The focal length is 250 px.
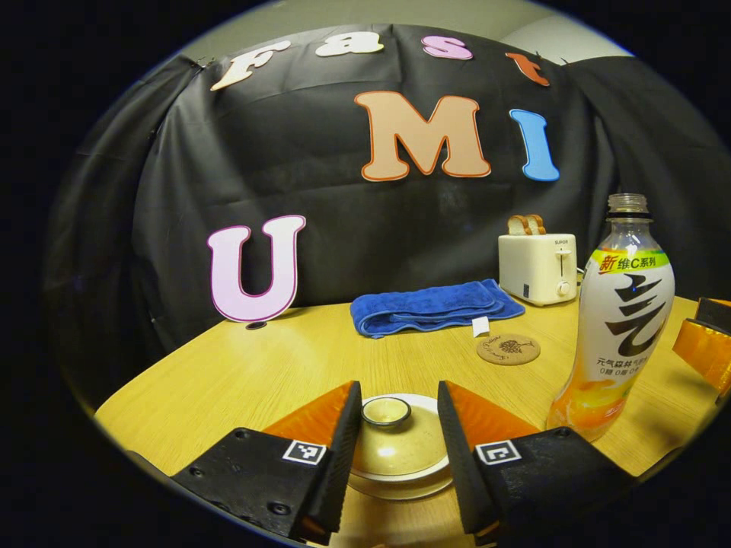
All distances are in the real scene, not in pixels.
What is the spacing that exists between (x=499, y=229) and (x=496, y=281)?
16.3 cm

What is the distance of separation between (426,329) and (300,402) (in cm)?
24.4

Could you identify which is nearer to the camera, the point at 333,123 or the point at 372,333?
the point at 372,333

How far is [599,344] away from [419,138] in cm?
59.8

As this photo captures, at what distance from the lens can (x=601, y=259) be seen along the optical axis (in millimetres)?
78

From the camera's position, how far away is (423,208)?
0.565 metres

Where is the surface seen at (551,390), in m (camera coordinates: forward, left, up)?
(0.159, -0.176, -0.130)

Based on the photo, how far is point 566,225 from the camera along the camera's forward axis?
1.648 feet

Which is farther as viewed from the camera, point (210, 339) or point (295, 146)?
point (295, 146)

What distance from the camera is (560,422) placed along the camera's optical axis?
0.090m

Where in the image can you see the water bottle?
(618, 320)

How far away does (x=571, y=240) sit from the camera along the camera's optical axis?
1.057ft

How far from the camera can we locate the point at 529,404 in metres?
0.153

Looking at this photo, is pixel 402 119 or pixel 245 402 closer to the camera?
pixel 245 402

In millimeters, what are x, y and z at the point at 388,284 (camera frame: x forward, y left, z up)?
(633, -60, -30)

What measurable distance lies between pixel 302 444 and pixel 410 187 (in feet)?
1.922

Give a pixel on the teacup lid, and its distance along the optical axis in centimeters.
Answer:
(387,441), 9.6 centimeters

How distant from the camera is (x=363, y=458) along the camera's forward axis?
87mm

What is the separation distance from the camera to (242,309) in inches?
22.30
